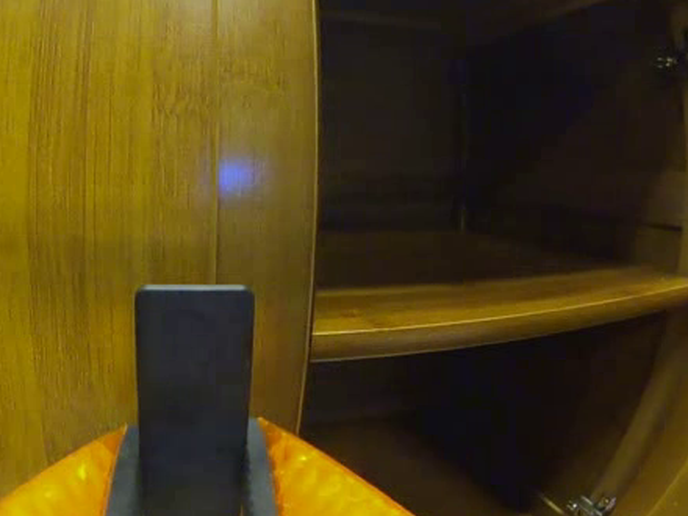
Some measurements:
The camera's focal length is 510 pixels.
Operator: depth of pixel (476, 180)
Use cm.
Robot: 53.6 centimetres.
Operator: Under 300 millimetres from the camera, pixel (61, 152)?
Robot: Yes.
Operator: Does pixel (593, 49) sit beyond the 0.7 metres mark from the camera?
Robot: No.
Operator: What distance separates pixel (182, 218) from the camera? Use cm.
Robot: 15.5 centimetres.
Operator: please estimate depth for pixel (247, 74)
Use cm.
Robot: 14.9 centimetres.
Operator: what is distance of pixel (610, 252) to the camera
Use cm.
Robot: 34.7 centimetres.
